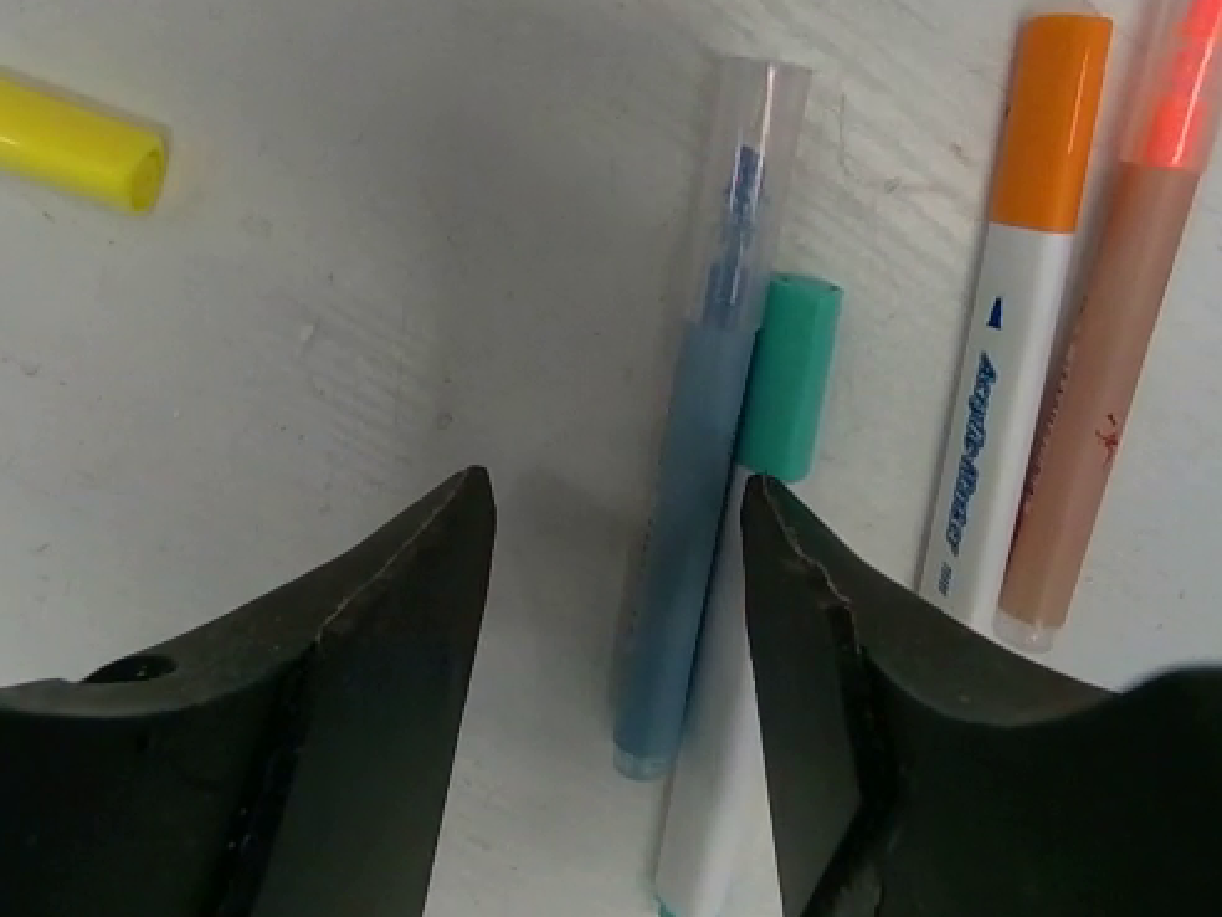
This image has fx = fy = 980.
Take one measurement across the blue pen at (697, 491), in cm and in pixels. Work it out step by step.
True span ≈ 12.0 cm
Edge pixels: (651, 779), (767, 62)
Span in pixels = √((767 - 651)² + (779 - 62)²) = 726 px
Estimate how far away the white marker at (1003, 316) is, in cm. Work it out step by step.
True span ≈ 1.2 cm
Edge pixels: (971, 311), (1054, 326)
Span in pixels = √((1054 - 971)² + (326 - 311)²) = 84 px
Depth = focal length × true span / span in pixels = 980 × 1.2 / 84 = 14.0 cm
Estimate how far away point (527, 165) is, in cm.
14.5
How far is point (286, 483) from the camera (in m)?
0.16
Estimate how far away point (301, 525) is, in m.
0.16
